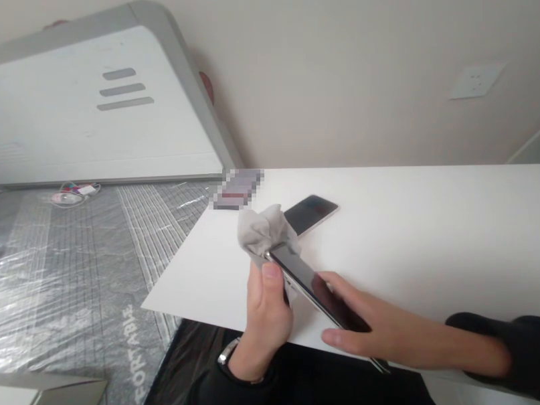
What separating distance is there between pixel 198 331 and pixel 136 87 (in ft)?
2.802

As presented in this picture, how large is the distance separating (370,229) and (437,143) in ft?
1.973

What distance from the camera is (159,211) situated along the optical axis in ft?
2.610

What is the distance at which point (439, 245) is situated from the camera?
0.333 m

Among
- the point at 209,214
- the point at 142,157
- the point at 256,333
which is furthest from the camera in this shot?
the point at 142,157

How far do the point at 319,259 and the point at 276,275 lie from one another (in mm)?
166

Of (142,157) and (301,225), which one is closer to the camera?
(301,225)

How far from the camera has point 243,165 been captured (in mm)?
890

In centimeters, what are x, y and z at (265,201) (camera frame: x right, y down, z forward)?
(-1.1, -0.1, 48.7)

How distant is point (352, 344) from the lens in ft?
0.518

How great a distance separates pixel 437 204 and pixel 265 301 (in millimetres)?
397

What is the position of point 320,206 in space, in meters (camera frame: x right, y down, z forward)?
(0.096, 0.011, 0.405)

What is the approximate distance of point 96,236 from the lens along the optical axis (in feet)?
2.484

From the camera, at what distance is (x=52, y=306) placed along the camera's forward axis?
55.5 cm

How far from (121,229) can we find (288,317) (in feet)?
2.629

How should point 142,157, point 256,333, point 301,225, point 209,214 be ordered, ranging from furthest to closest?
1. point 142,157
2. point 209,214
3. point 301,225
4. point 256,333

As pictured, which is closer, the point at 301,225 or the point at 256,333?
the point at 256,333

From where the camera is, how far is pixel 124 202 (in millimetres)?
890

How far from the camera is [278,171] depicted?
53.1cm

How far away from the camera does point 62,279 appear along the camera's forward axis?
0.624 metres

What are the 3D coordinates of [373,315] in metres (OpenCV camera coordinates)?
(0.097, 0.141, 0.190)

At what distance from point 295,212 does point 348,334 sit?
267 millimetres
